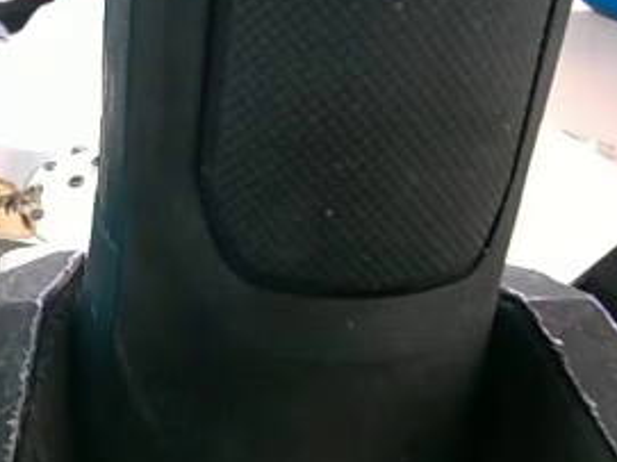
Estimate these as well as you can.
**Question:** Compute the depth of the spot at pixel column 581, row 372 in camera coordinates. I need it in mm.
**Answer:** roughly 71 mm

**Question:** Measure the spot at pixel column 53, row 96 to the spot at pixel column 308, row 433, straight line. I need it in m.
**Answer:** roughly 0.527 m

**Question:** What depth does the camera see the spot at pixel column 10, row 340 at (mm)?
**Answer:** roughly 70 mm

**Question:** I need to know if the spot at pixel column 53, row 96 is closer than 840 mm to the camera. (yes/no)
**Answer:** yes

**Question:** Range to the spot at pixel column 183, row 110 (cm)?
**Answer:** roughly 6.0 cm

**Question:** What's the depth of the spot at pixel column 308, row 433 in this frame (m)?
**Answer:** roughly 0.069 m

